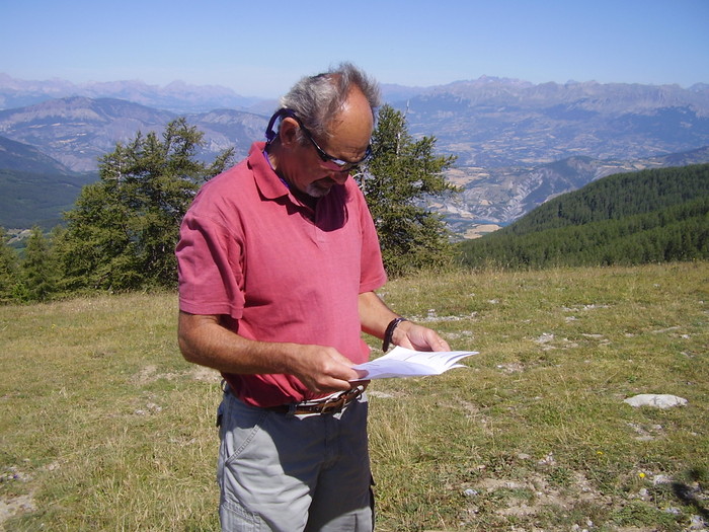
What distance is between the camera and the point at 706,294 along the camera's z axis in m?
9.84

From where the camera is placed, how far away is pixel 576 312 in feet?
29.1

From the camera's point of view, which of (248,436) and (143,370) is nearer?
(248,436)

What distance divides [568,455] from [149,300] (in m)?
11.9

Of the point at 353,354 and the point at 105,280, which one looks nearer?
the point at 353,354

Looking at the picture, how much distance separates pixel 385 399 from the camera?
5.78m

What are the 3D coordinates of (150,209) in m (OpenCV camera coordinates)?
(-11.76, -3.27, 30.52)

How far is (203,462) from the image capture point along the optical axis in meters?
4.52

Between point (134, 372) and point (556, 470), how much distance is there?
18.8 feet

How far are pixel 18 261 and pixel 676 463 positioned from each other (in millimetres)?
53548

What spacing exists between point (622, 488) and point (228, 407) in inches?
121

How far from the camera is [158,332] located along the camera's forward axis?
962cm

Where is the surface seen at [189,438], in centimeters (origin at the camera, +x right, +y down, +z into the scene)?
(-160, 168, 516)

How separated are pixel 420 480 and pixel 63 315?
10614 mm

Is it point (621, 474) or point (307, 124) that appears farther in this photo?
point (621, 474)

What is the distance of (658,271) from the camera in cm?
1262

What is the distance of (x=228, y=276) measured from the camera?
176cm

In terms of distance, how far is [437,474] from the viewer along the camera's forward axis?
4.08 meters

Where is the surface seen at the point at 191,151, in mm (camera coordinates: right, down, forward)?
(-9786, -6890, 31875)

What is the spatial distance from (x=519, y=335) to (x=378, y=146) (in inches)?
757

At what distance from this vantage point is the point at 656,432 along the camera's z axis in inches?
179

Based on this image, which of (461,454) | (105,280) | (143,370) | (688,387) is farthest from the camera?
(105,280)

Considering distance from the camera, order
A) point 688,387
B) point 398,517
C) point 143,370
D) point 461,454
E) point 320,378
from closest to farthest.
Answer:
1. point 320,378
2. point 398,517
3. point 461,454
4. point 688,387
5. point 143,370
